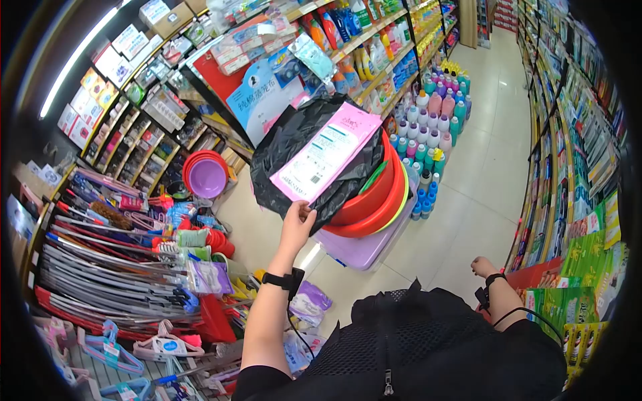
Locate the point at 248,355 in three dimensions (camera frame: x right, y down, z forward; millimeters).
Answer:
(-137, 302, 290)

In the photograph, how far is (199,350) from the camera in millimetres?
717

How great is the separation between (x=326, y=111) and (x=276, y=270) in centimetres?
58.7

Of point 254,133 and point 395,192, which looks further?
point 395,192

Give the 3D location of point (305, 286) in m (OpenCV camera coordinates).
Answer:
(-0.115, 0.660, 1.430)

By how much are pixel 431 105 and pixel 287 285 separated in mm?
1726

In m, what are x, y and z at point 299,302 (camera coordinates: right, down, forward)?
(-0.152, 0.763, 1.352)

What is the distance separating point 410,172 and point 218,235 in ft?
5.594

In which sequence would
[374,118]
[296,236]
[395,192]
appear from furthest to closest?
[395,192], [374,118], [296,236]

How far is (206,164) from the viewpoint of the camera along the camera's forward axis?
214.6 centimetres

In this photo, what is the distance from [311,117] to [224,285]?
1.191m

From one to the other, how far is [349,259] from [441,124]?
1228mm

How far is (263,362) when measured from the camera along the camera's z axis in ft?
0.930

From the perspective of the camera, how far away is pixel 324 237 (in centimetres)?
107.1

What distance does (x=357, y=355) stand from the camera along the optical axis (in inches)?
8.57

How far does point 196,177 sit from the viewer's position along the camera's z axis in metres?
2.126

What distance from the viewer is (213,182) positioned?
2160 mm

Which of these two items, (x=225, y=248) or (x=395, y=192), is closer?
(x=395, y=192)

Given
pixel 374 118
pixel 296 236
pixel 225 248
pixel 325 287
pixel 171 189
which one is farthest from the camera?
pixel 171 189

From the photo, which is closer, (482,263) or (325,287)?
(482,263)

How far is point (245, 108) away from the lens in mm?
583

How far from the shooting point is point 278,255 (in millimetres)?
420

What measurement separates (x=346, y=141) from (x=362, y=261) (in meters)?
0.612
